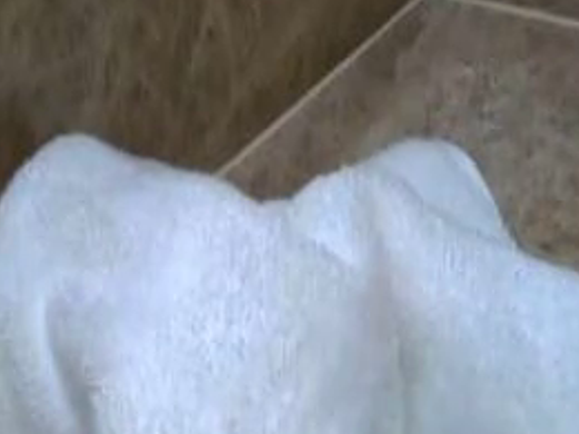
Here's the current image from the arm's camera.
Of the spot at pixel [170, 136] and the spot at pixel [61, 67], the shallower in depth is the spot at pixel [61, 67].
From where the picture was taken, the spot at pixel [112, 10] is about 293 millimetres away.
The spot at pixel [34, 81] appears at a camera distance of 264 millimetres.
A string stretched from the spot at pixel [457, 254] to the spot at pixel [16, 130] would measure 162 millimetres.
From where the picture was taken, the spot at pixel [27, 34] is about 257 millimetres away.
